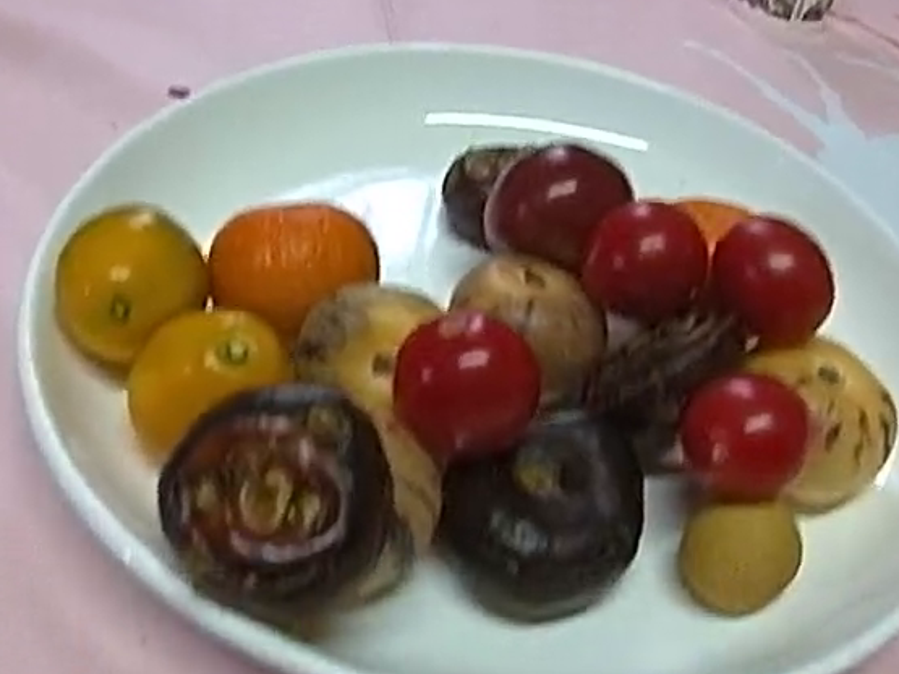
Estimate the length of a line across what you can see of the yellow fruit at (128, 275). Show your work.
True span ≈ 3.8 cm
Edge pixels: (61, 329), (184, 231)
Span in pixels = sqrt((184 - 61)^2 + (329 - 231)^2) = 157 px
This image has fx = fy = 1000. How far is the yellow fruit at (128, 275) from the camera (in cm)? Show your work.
Distance from the camera = focal length * true span / span in pixels = 1000 * 3.8 / 157 = 24.2 cm
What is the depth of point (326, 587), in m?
0.17
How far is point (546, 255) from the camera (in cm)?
25.2
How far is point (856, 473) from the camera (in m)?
0.22
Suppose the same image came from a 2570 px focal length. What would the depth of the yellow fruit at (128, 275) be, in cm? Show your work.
Distance from the camera = focal length * true span / span in pixels = 2570 * 3.8 / 157 = 62.2 cm
